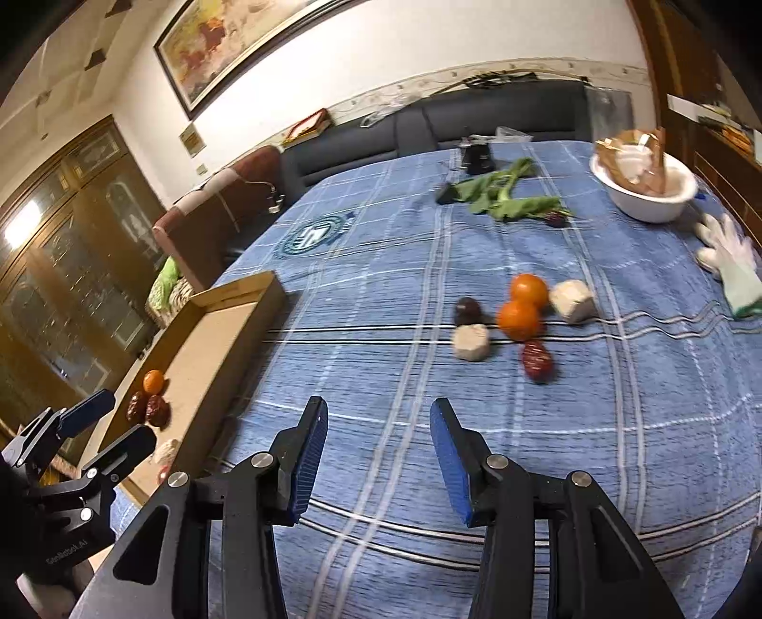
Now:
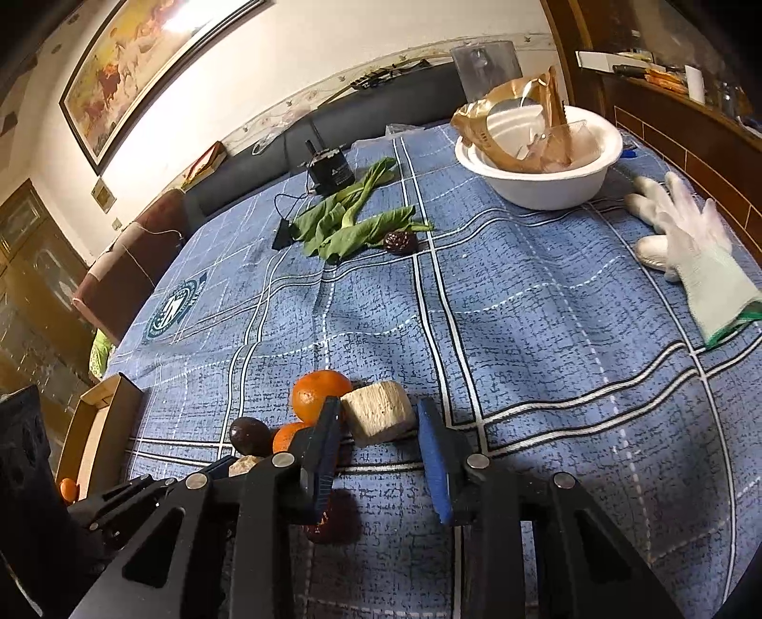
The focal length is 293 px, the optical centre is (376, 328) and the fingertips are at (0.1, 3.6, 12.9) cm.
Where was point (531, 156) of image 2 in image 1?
[639, 183]
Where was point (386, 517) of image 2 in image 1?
[573, 366]
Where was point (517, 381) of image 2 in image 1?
[637, 302]
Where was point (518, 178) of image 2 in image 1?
[631, 194]
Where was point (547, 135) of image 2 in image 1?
[653, 173]
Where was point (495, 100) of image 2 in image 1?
[624, 141]
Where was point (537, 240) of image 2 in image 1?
[640, 237]
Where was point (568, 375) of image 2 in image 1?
[661, 307]
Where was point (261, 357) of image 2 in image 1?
[456, 269]
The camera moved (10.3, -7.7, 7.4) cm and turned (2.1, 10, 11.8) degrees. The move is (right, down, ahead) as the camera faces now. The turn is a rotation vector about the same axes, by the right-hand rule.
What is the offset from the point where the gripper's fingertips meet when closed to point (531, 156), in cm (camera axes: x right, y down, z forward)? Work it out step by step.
Match in image 1: (639, 183)
Lens distortion: too large to triangulate
Depth by eye ≈ 17.5 cm
Right of the camera ≈ 12.0 cm
Down from the camera ≈ -13.3 cm
From the fingertips = (right, down, depth) − fingertips = (12.0, -13.3, 17.5) − (0.1, 3.6, 12.9) = (11.9, -16.9, 4.6) cm
If I closed now, would that point be between the fingertips? no
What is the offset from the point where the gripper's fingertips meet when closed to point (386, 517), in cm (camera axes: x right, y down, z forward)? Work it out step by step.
Match in image 1: (573, 366)
Lens distortion: too large to triangulate
Depth by eye ≈ 11.1 cm
Right of the camera ≈ 0.5 cm
Down from the camera ≈ 8.4 cm
From the fingertips = (right, down, depth) − fingertips = (0.5, 8.4, 11.1) − (0.1, 3.6, 12.9) = (0.4, 4.8, -1.8) cm
If I closed now, would that point be between the fingertips? no
